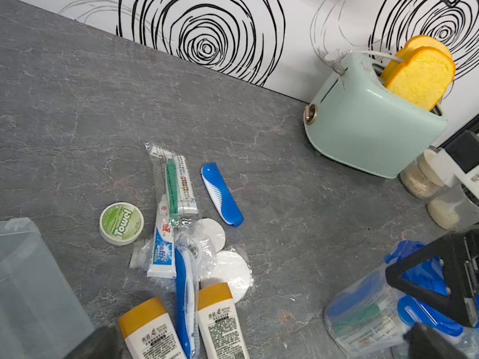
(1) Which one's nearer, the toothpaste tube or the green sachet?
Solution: the toothpaste tube
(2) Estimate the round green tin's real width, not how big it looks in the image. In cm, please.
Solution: about 4.7 centimeters
